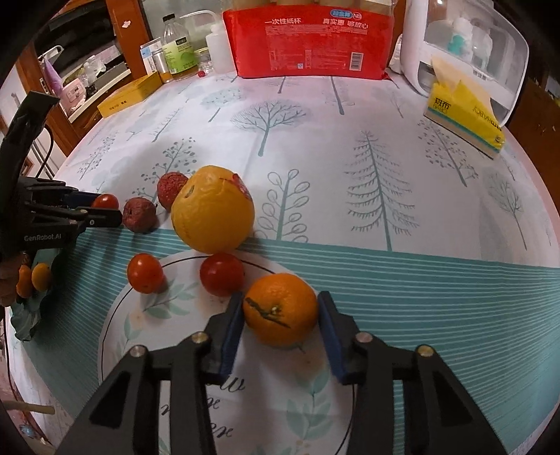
Any idea how far the large yellow-orange citrus fruit at (x=214, y=209) is from the flat yellow box at (x=130, y=95), in inches? Roughly is fine.
Answer:
approximately 20 in
What's the distance from my viewpoint to the flat yellow box at (x=130, y=95), in inches? Roughly is fine.
Answer:
approximately 13 in
Report the depth value at the small orange at (x=281, y=309). Use inches. Roughly is fine.
Answer:
approximately 4 in
Tell me the distance from the viewpoint to the large yellow-orange citrus fruit at (x=214, y=209). Use inches. Roughly is fine.
Answer:
approximately 4 in
